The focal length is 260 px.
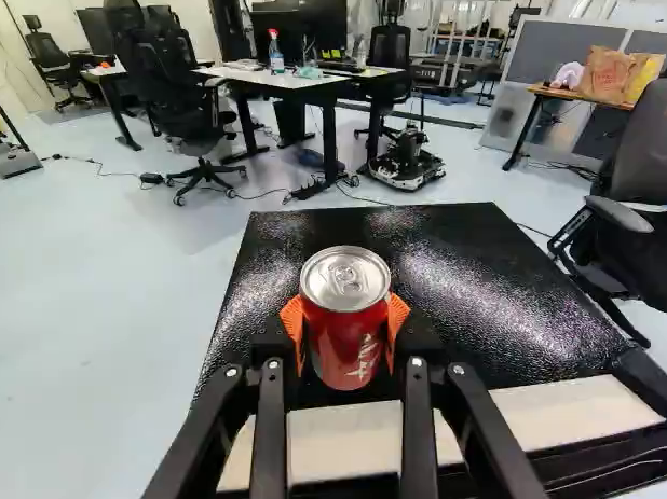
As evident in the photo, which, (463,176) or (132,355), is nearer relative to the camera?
(132,355)

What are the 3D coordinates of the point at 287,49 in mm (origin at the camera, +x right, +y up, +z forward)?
(-308, 1362, 1801)

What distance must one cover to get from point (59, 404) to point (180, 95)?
1640mm

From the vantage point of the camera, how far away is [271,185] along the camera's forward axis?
7.677 feet

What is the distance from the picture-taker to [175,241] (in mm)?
1733

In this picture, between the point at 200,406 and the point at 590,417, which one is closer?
the point at 200,406

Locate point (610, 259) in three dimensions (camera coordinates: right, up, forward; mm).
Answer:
(1040, -36, 897)

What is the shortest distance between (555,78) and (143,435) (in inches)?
142.27

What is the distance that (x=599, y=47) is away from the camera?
165.6 cm

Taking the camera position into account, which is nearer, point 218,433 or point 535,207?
point 218,433

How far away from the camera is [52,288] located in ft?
4.71

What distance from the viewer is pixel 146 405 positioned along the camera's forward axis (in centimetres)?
96.4

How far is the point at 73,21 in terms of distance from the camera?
4181 mm

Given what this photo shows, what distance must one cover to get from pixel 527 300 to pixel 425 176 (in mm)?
2119

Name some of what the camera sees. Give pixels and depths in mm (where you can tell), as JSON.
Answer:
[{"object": "red drink can", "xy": [346, 340], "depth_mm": 154}, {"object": "fridge stand desks", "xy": [313, 84]}]

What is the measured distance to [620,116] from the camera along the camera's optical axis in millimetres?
2167

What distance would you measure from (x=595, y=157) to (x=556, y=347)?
3392mm

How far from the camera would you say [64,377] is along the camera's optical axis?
41.30 inches
